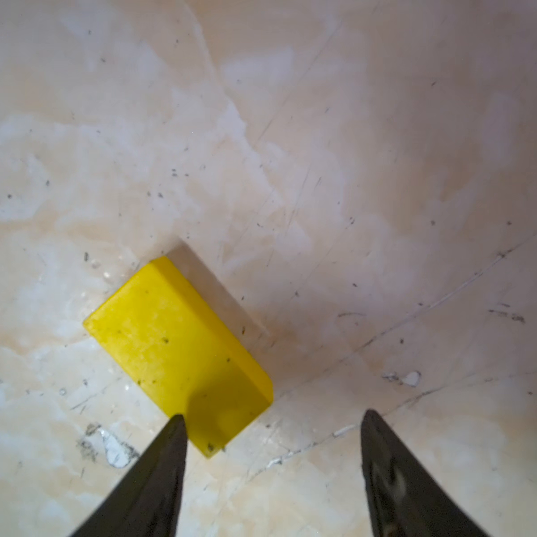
The TCP must translate sideways to align with the yellow block seen at [173, 344], by 32 millimeters to the left.
Only counting the approach direction, the yellow block seen at [173, 344] is forward of the fingertip plane by 15 millimeters.
